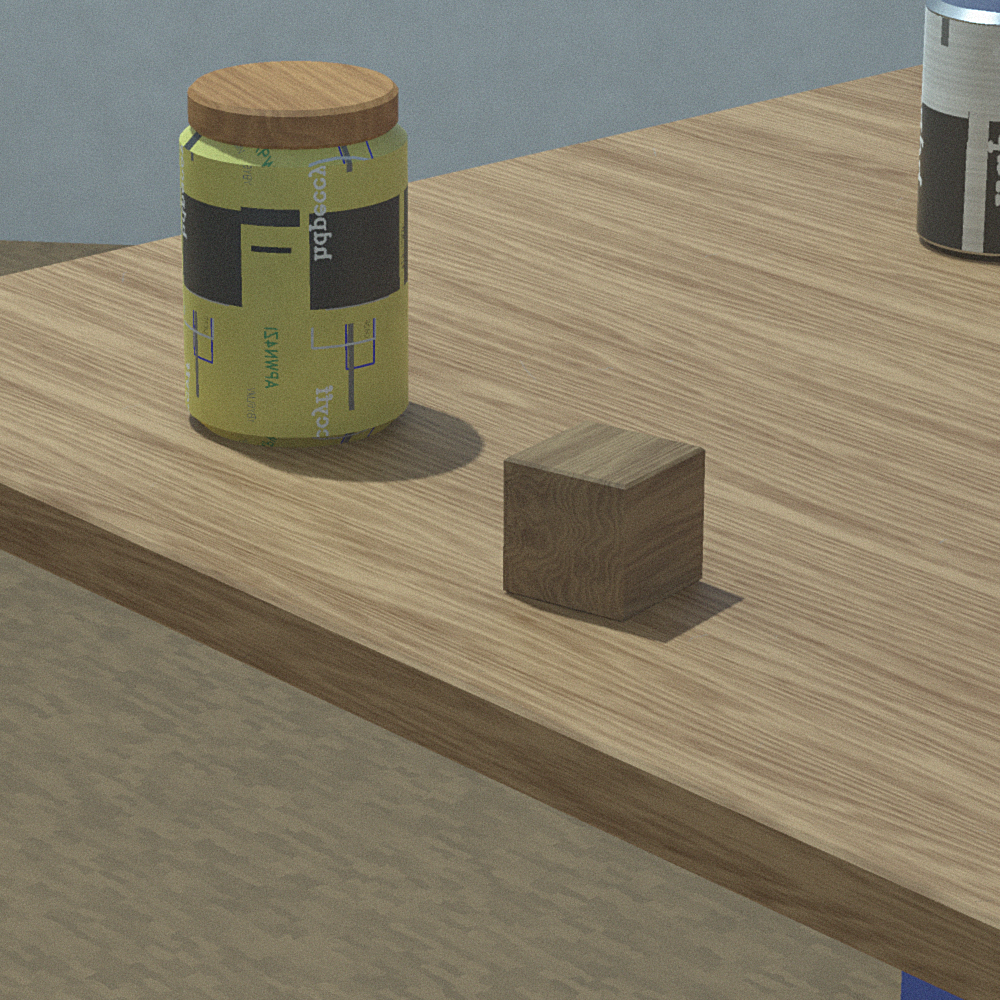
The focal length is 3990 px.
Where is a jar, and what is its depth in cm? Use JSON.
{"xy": [295, 253], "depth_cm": 146.5}
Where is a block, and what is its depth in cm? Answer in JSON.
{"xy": [603, 520], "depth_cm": 132.4}
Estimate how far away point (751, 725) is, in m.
1.252
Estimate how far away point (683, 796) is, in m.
1.213
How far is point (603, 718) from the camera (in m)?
1.257
